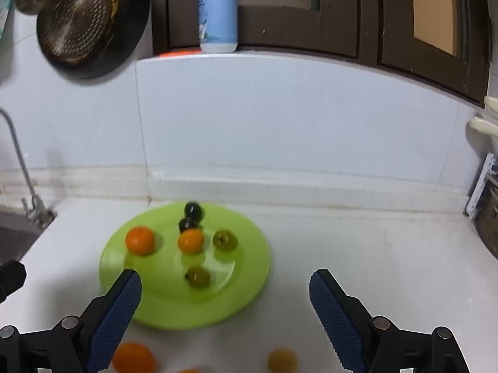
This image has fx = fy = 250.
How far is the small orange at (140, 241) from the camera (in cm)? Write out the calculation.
Actual span ~ 3.7 cm
Opposite edges: (140, 226), (140, 255)
Span in the image = 255 - 226 = 29 px
Distance from the camera = focal length * actual span / span in the image = 250 * 3.7 / 29 = 31.9 cm
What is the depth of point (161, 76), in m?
0.330
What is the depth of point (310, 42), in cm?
33.4
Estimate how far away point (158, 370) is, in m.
0.189
